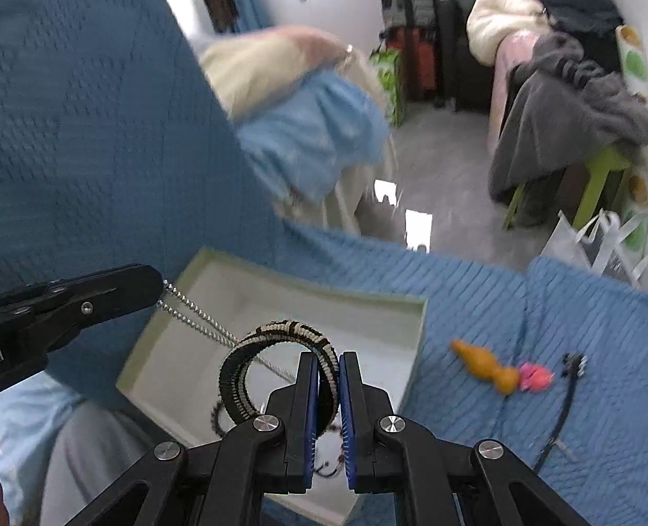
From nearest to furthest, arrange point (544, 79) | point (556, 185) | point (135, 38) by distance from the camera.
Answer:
point (135, 38)
point (544, 79)
point (556, 185)

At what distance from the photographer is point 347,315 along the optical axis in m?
0.288

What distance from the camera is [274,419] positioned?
0.077m

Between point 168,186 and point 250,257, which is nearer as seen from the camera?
point 168,186

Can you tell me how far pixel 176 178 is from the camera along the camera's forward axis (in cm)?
30.2

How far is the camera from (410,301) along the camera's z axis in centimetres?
23.1

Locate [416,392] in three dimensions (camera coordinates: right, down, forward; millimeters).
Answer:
(92, 128, 287)

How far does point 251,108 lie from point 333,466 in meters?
0.455

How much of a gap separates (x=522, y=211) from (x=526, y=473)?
3.056ft

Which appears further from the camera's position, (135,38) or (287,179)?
(287,179)

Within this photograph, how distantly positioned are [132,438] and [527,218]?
1030 millimetres

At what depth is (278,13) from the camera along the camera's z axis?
1.734 m

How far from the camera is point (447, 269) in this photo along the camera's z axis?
370 millimetres

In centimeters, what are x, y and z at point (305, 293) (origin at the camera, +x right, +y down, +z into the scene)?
(-1.7, 2.7, 28.3)

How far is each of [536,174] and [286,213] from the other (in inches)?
24.26

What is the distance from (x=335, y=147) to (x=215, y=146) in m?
0.329

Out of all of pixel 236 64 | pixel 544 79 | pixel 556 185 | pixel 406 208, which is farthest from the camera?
pixel 406 208

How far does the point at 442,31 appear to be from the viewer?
1051 millimetres

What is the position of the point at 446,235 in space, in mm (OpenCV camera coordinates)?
(375, -88, 924)

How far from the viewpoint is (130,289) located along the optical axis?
116mm

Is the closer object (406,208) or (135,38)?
(135,38)

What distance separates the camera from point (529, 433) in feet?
0.751

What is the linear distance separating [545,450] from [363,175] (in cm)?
79.2
